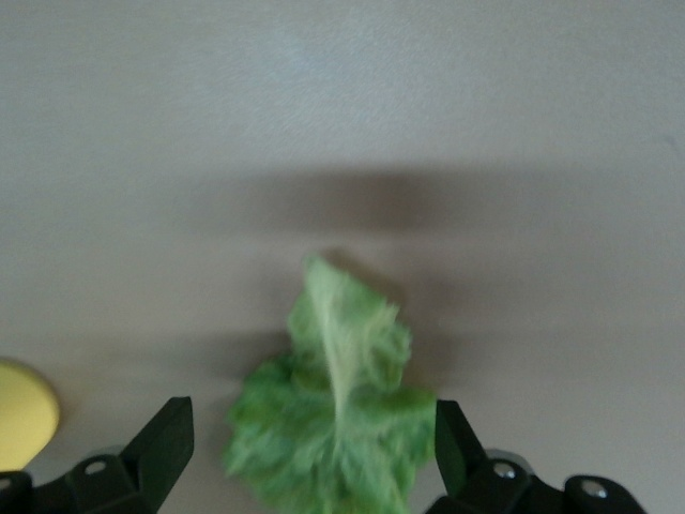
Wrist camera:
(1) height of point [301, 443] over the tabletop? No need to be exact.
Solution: 2 cm
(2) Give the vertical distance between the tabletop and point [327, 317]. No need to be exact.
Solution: 3 cm
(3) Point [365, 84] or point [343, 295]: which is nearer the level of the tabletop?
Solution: point [365, 84]
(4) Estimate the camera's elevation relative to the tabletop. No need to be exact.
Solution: 20 cm
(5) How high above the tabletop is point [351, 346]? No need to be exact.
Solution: 3 cm
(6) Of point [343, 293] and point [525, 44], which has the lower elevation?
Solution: point [525, 44]
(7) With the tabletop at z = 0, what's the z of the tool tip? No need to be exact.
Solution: 6 cm
